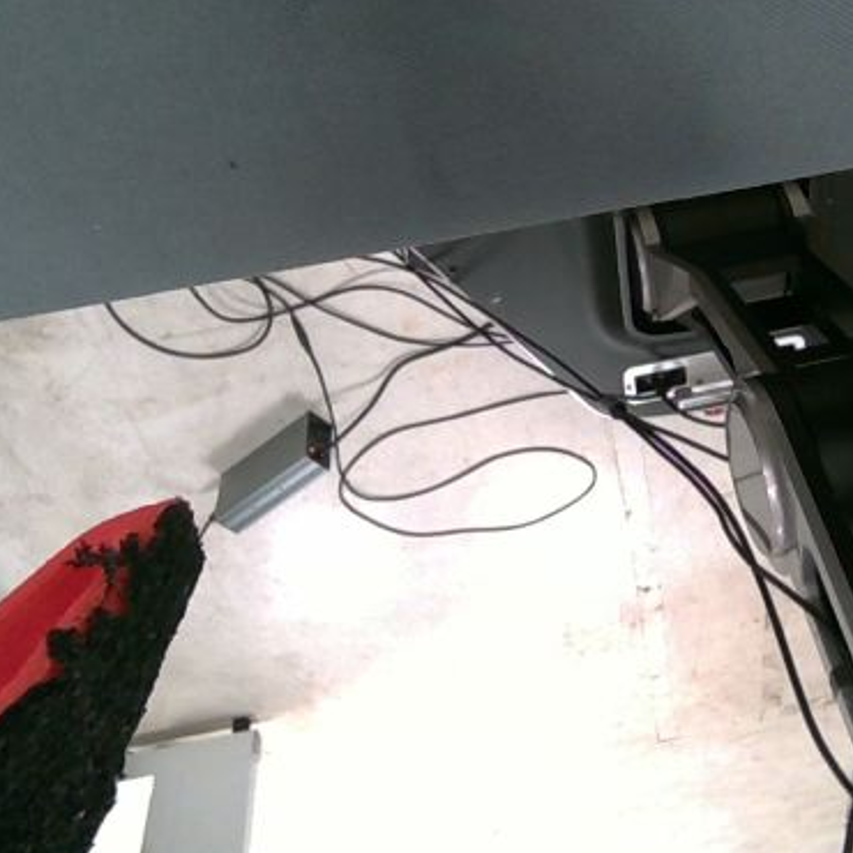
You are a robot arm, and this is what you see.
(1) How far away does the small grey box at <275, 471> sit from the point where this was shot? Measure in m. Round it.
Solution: About 1.33 m.
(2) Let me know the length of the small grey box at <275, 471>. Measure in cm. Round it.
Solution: Roughly 23 cm.
